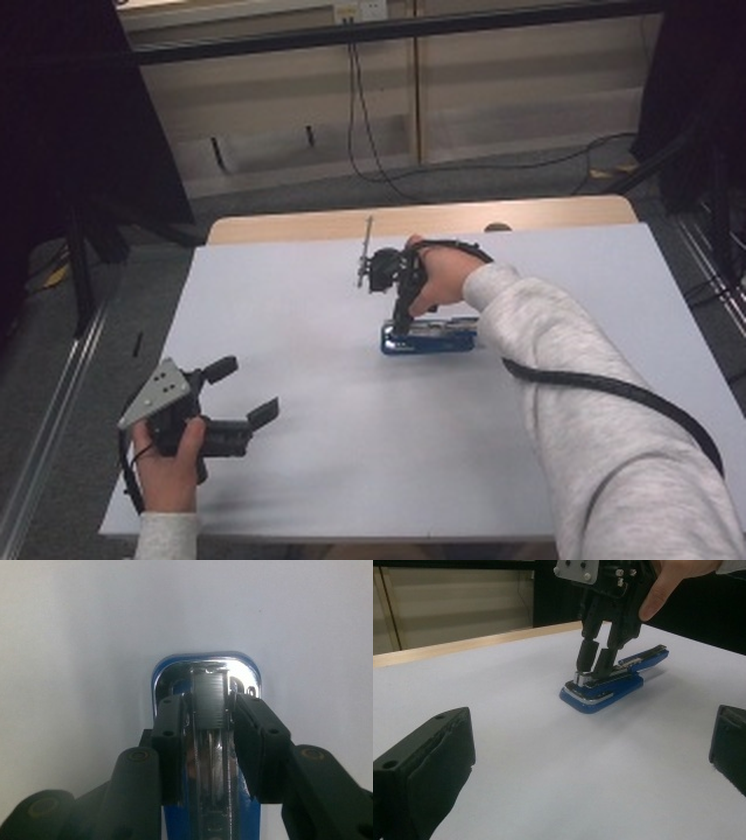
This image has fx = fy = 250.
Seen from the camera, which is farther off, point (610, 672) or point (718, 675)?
point (718, 675)
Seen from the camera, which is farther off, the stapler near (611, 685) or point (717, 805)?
stapler near (611, 685)
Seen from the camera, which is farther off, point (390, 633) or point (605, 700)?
point (390, 633)
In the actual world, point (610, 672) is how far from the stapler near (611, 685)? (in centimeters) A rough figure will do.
3
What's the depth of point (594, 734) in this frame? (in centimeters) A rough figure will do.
27
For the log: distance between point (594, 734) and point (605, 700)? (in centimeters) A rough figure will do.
6
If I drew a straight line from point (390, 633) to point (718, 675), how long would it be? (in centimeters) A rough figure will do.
145
